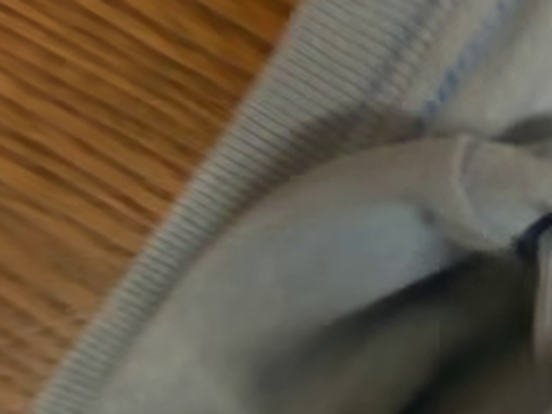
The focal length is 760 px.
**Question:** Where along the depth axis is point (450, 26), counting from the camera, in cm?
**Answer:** 10 cm

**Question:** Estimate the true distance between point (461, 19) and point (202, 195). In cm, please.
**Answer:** 4 cm

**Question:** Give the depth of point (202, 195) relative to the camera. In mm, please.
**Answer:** 109 mm

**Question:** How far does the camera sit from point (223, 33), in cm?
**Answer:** 10 cm

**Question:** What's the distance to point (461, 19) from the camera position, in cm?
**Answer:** 10 cm

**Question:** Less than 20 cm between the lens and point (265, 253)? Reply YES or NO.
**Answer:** YES

